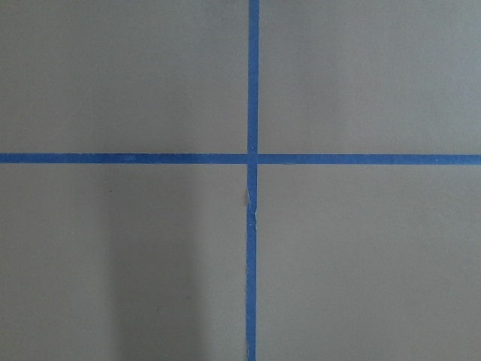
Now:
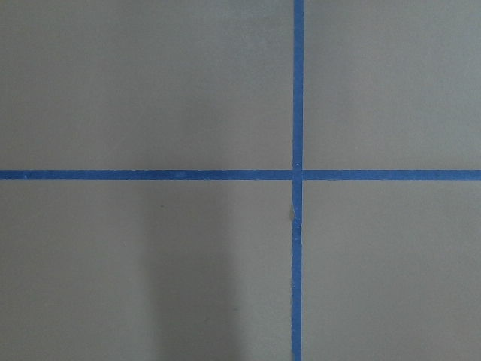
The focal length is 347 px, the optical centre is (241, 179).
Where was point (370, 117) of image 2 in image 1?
[326, 100]
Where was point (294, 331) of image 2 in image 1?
[248, 318]
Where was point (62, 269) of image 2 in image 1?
[3, 258]
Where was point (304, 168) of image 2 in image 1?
[258, 151]
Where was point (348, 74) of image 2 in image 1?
[304, 55]
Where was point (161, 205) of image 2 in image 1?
[110, 190]
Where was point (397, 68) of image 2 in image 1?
[354, 50]
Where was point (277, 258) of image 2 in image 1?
[231, 244]
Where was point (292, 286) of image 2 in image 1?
[247, 272]
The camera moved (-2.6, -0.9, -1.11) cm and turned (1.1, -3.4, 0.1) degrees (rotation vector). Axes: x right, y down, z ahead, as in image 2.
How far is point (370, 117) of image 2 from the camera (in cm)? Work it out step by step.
Same point in image 1: (326, 100)
Lens distortion: small
With the camera's turn undone = (326, 100) rotated by (-1.1, 3.4, -0.1) degrees = (348, 106)
Disparity in x = 348 - 370 = -22 px
Pixels from centre = 348 - 241 = 107 px
Depth = (focal length * move right - pixels from centre * move ahead) / disparity = (347 * (-2.6) - 107 * (-1.11)) / (-22) = (-902.2 - (-118.77)) / (-22) = -783.43 / (-22) = 35.6 cm
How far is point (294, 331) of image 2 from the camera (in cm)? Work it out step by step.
Same point in image 1: (248, 318)
Lens distortion: small
With the camera's turn undone = (248, 318) rotated by (-1.1, 3.4, -0.1) degrees = (269, 326)
Disparity in x = 269 - 294 = -25 px
Pixels from centre = 269 - 241 = 28 px
Depth = (focal length * move right - pixels from centre * move ahead) / disparity = (347 * (-2.6) - 28 * (-1.11)) / (-25) = (-902.2 - (-31.08)) / (-25) = -871.12 / (-25) = 34.8 cm
